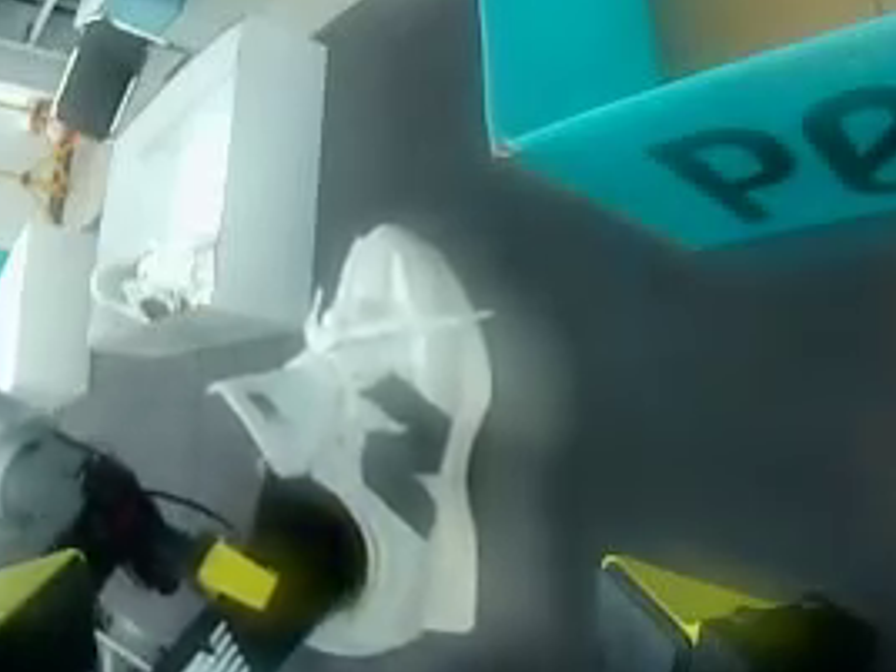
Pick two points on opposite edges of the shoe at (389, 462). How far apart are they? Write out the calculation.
Actual size ≈ 23.1 cm
Edge pixels: (330, 302), (451, 628)
Size in the image = √((451 − 330)² + (628 − 302)²) = 348 px
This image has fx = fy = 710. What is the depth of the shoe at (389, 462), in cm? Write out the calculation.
Depth = focal length × actual size ÷ size in the image = 710 × 23.1 ÷ 348 = 47.1 cm
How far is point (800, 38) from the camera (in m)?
0.290
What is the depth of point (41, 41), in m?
4.396
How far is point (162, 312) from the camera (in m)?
0.745
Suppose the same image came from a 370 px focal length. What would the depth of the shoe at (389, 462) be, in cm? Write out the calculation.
Depth = focal length × actual size ÷ size in the image = 370 × 23.1 ÷ 348 = 24.6 cm
